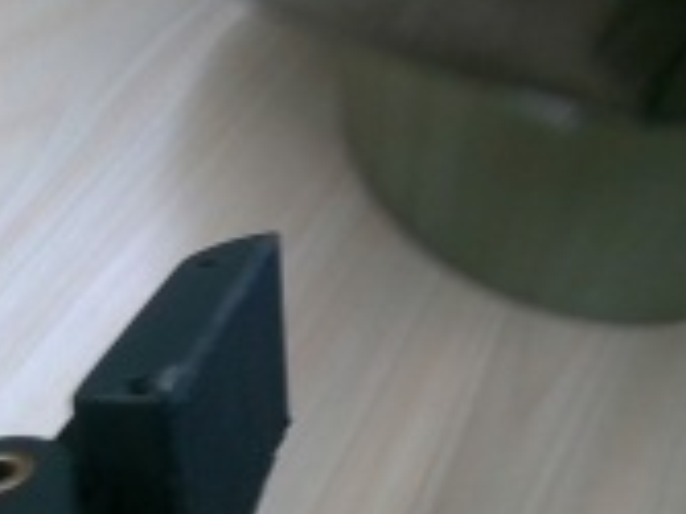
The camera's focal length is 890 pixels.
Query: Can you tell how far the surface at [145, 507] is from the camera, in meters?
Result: 0.074 meters.
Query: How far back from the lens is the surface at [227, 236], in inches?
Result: 10.6 inches.
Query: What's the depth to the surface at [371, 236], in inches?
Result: 10.7 inches.
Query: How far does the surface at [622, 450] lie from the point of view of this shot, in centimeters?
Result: 23.5 centimeters.
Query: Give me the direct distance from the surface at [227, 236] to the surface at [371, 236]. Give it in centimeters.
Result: 4.3 centimeters.
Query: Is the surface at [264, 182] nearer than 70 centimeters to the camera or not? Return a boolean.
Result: True
